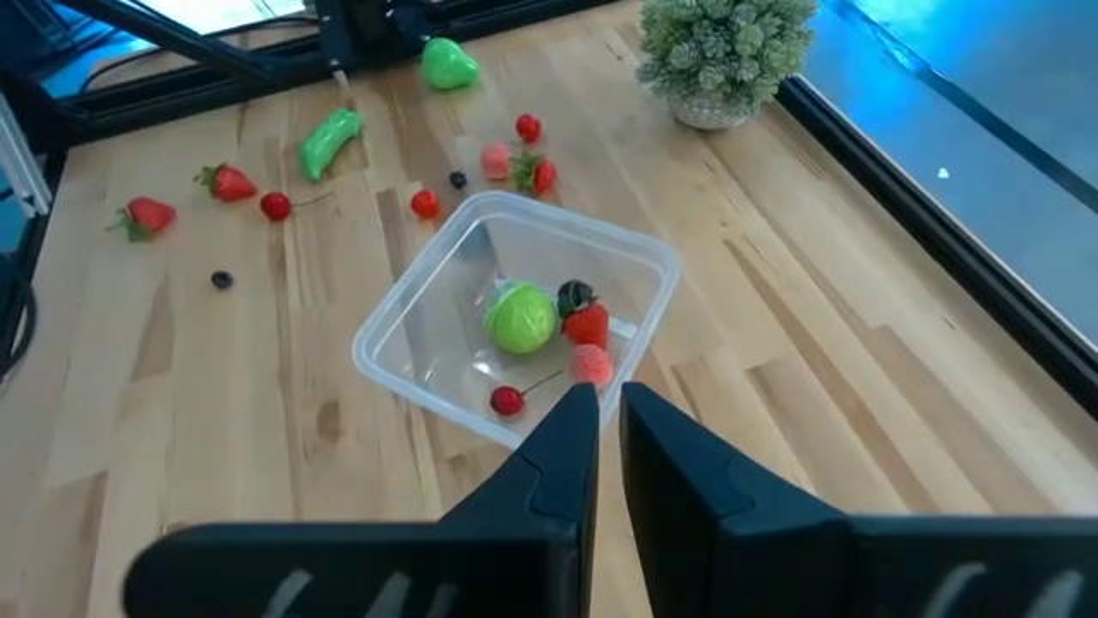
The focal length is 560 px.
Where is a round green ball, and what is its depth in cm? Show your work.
Location: (522, 321)
Edge pixels: (497, 347), (548, 296)
Size in the image = √((548 - 497)² + (347 - 296)²) = 72 px
Actual size ≈ 5.1 cm
Depth = focal length · actual size / size in the image = 560 · 5.1 / 72 = 39.7 cm
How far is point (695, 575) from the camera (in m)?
0.064
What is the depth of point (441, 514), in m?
0.358
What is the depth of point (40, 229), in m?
0.553
